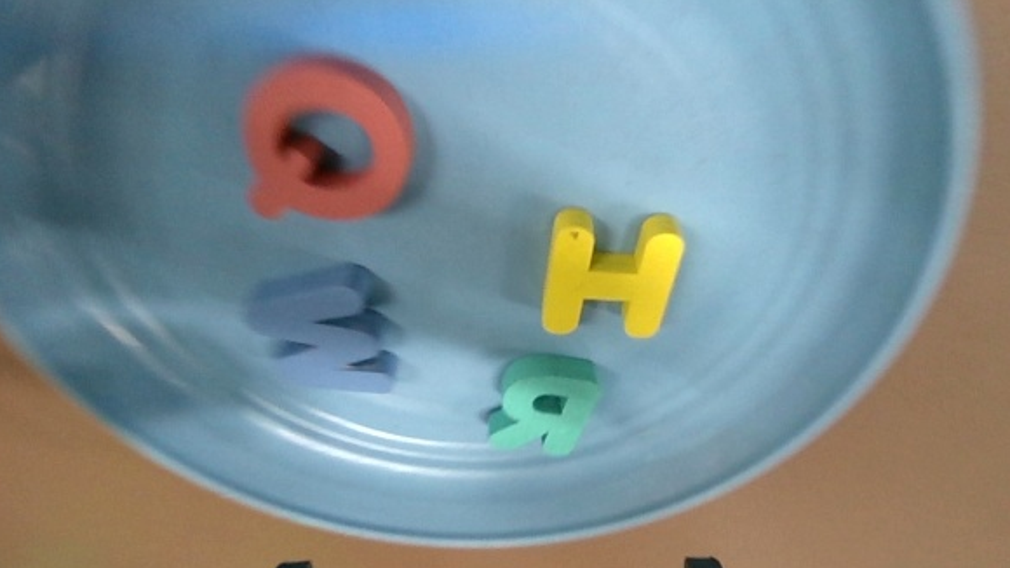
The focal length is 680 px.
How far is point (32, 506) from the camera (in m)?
0.22
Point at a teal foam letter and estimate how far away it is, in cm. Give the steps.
Location: (551, 392)
Edges: (503, 398), (593, 410)
Size in pixels = sqrt((593 - 503)^2 + (410 - 398)^2) = 91 px
True size: about 2.5 cm
Depth = focal length * true size / size in pixels = 680 * 2.5 / 91 = 18.7 cm
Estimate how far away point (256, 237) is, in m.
0.15
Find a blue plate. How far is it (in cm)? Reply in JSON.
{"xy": [747, 72], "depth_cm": 12.4}
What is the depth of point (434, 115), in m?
0.13
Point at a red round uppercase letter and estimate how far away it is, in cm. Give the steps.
Location: (295, 180)
Edges: (244, 137), (413, 137)
Size in pixels = 413 - 244 = 169 px
True size: about 3.2 cm
Depth = focal length * true size / size in pixels = 680 * 3.2 / 169 = 12.9 cm
